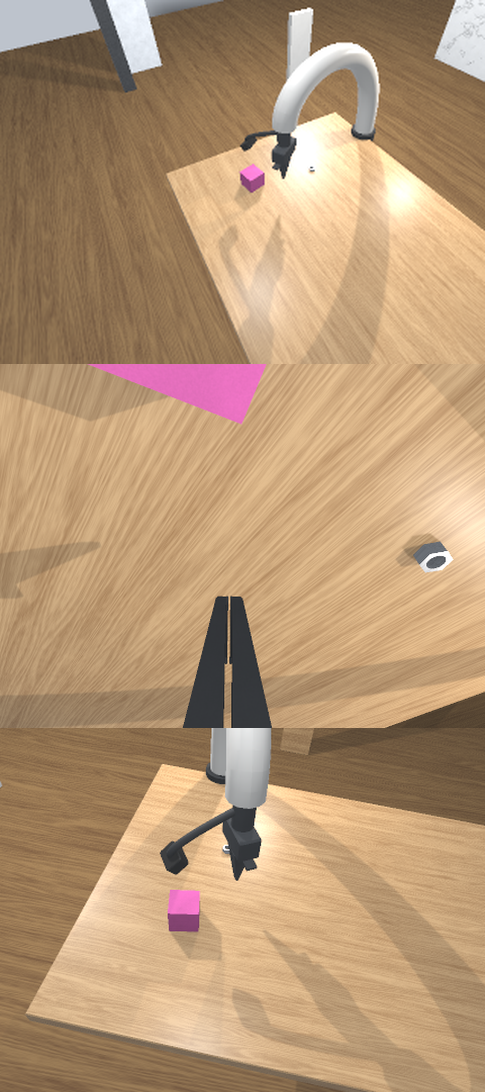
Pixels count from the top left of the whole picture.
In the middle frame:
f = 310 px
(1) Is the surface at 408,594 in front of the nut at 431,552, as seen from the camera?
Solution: No
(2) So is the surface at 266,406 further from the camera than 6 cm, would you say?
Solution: Yes
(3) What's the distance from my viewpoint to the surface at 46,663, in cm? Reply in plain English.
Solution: The surface at 46,663 has a depth from the camera of 31.9 cm.
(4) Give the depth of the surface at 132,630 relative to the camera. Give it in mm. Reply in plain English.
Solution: From where the picture was taken, the surface at 132,630 is about 284 mm away.
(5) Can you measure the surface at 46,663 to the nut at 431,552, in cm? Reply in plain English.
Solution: Going straight from the surface at 46,663 to the nut at 431,552 covers 36.9 cm.
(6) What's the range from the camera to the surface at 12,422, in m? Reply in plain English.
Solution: Seen from the camera, the surface at 12,422 lies at a depth of 0.154 m.
